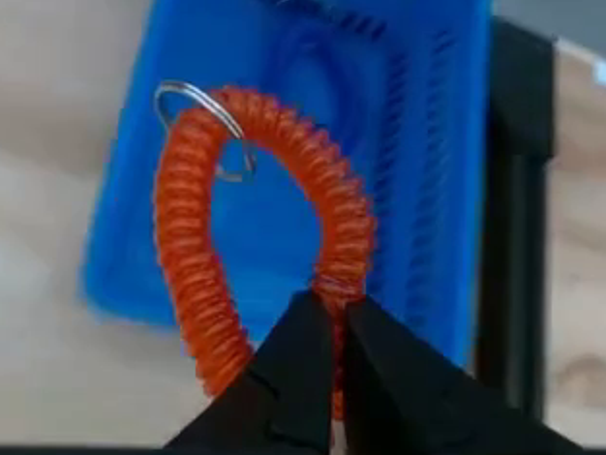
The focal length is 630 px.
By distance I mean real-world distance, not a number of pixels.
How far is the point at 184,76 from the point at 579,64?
217mm

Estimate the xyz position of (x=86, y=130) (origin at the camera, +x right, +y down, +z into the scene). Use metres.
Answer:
(-0.077, -0.034, 0.219)

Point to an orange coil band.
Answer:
(242, 229)

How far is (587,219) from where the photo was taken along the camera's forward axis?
1.020 ft

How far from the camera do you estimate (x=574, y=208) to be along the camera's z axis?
0.309 metres

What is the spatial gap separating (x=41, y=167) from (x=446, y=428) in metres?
0.183

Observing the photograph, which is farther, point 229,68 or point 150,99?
point 229,68

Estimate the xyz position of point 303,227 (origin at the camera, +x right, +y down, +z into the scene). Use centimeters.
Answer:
(0.0, 0.0, 24.3)

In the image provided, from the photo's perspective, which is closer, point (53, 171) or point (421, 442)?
point (421, 442)

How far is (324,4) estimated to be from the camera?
0.827ft

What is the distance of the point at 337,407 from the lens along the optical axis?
9.2 centimetres

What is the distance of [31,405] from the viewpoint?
19.3cm

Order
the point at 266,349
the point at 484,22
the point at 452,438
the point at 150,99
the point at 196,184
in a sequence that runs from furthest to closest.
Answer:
1. the point at 484,22
2. the point at 150,99
3. the point at 196,184
4. the point at 266,349
5. the point at 452,438

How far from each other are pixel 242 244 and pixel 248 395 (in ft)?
0.536

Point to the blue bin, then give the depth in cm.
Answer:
[430, 74], 24.3 cm

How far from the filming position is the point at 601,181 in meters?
0.322

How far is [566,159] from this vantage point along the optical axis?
0.314m

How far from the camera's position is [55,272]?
204 mm

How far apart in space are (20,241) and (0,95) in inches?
2.00
